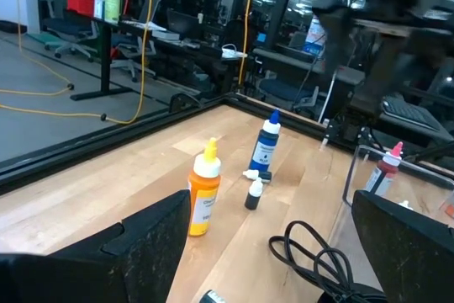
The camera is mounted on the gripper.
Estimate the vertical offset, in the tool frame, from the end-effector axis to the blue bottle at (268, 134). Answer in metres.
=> The up/down move of the end effector in its own frame that lines it up with the blue bottle at (268, 134) is 0.066 metres down.
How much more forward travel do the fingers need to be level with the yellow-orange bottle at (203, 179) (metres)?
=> Approx. 0.169 metres.
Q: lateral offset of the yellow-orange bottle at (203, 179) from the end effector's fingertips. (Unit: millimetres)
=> 51 millimetres to the left to line up with the yellow-orange bottle at (203, 179).
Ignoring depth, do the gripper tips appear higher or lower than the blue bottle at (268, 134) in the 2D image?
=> In the 2D image, the gripper tips appear lower than the blue bottle at (268, 134).
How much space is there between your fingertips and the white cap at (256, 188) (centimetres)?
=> I estimate 28.9 centimetres.
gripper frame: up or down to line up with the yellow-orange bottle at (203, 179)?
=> For pointing at the yellow-orange bottle at (203, 179), the required vertical shift in the tool frame is down.
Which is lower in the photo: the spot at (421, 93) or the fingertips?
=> The fingertips are lower in the photo.
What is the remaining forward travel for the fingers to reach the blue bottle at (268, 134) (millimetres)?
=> Roughly 337 millimetres ahead of the tips.
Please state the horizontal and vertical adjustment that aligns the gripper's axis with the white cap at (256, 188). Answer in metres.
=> To line the gripper up with the white cap at (256, 188) in its own frame, it should move 0.011 metres to the right and 0.126 metres down.
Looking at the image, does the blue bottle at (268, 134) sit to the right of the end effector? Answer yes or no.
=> Yes.
